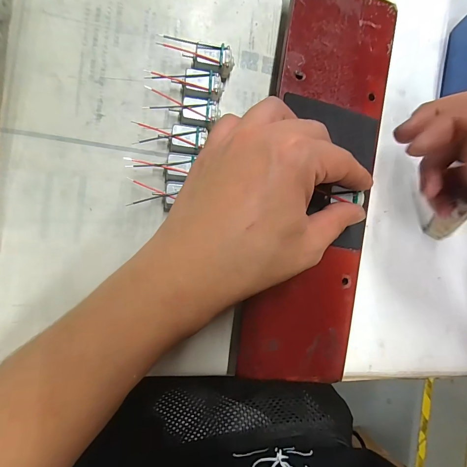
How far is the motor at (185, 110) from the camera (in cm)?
20.9
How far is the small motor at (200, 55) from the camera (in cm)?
21.0
